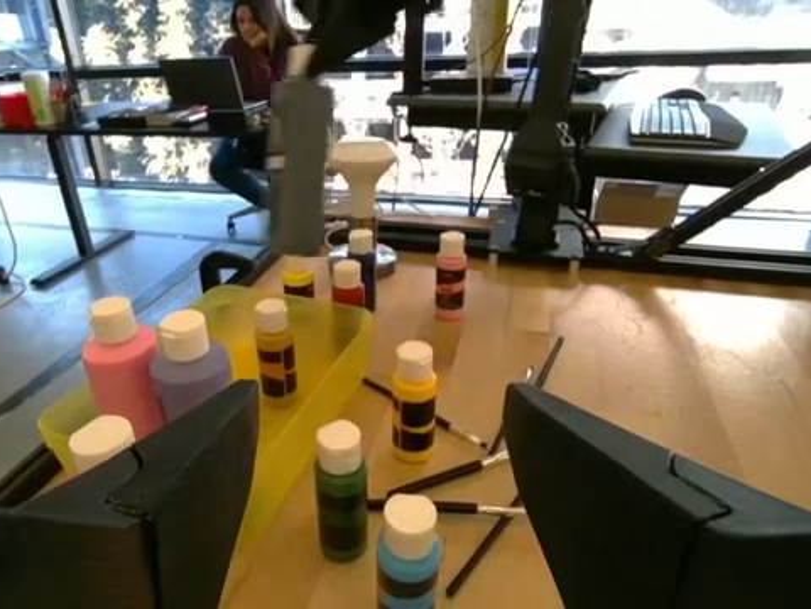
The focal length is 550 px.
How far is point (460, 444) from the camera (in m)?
0.462
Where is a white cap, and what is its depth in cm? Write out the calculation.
Pixel: (409, 508)
Endpoints: (386, 526), (435, 526)
Apparent size = 435 - 386 = 49 px
Actual size ≈ 2.4 cm
Depth = focal length × actual size / apparent size = 550 × 2.4 / 49 = 26.9 cm
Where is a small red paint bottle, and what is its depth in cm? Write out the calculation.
Pixel: (348, 290)
Endpoints: (348, 259), (348, 303)
Apparent size = 303 - 259 = 44 px
Actual size ≈ 4.5 cm
Depth = focal length × actual size / apparent size = 550 × 4.5 / 44 = 56.2 cm
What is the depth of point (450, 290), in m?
0.627
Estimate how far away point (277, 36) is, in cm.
254.9
